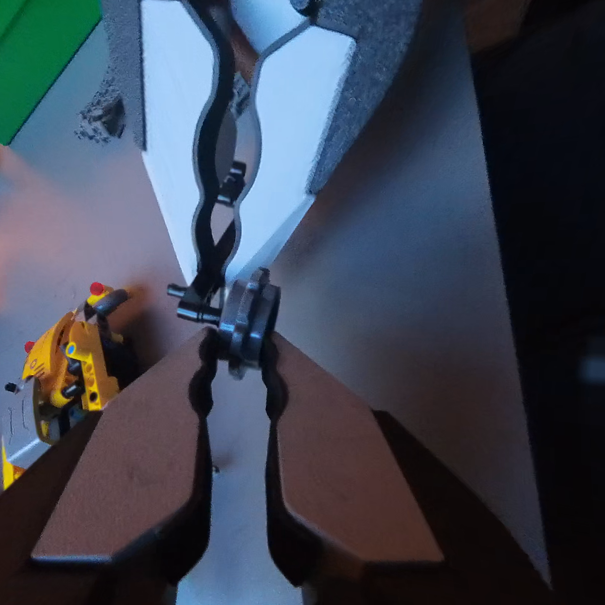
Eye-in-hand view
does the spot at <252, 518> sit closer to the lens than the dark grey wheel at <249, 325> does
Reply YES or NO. NO
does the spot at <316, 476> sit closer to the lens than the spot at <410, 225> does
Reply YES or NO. YES
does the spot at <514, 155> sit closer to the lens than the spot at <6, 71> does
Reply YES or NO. YES
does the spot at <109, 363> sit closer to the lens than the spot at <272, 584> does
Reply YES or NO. NO
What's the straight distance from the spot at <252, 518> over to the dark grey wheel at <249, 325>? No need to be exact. about 9cm
